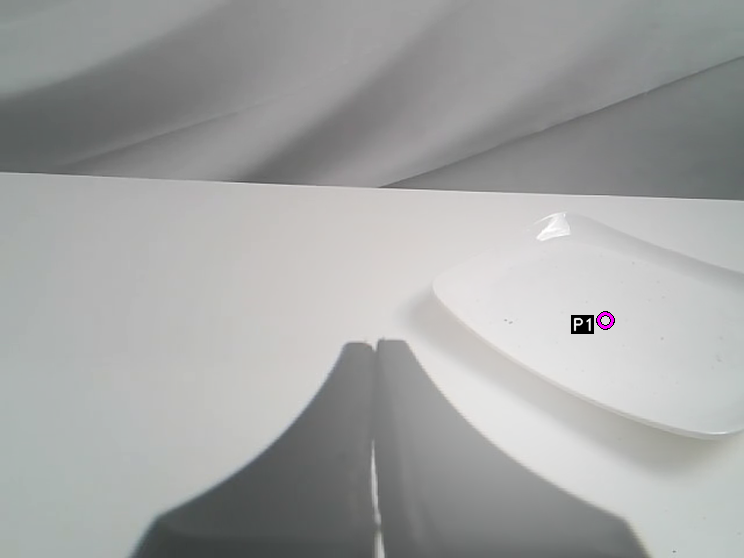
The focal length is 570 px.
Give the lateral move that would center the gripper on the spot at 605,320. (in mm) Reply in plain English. Just about 176 mm to the right.
